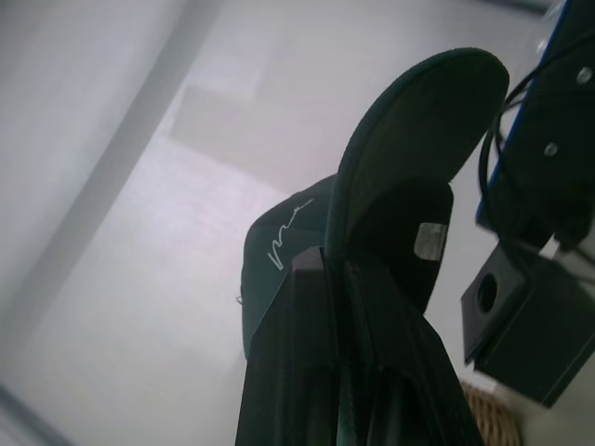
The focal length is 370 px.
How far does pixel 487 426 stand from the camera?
371mm

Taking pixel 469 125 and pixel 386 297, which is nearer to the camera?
pixel 386 297

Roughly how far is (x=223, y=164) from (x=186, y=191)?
0.120 m

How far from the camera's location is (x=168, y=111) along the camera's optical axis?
97.5 centimetres

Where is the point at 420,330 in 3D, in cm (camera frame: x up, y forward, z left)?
(-1.9, 6.6, -2.3)

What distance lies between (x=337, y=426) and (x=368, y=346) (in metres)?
0.018

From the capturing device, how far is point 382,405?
63 millimetres

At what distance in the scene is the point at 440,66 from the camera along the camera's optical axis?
93 mm

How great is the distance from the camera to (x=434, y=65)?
0.303 feet

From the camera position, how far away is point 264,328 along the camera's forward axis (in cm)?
7.0

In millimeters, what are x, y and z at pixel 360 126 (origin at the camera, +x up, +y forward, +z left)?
(23, 87, -15)

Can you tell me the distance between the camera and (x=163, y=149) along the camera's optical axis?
970 mm

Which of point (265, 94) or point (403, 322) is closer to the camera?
point (403, 322)

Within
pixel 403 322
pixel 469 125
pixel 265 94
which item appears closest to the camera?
pixel 403 322

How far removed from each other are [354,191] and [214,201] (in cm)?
87.4

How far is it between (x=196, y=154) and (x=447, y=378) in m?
0.958

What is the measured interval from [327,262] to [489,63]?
0.255ft

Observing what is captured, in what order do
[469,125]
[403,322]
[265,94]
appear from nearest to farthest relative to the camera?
[403,322] < [469,125] < [265,94]

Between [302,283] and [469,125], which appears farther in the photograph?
[469,125]

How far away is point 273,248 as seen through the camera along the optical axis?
0.486 ft

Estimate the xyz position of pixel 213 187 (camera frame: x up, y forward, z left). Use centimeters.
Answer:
(9.5, 93.8, 21.0)

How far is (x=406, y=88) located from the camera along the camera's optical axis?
0.090 meters

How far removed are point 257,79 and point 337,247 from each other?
37.11 inches
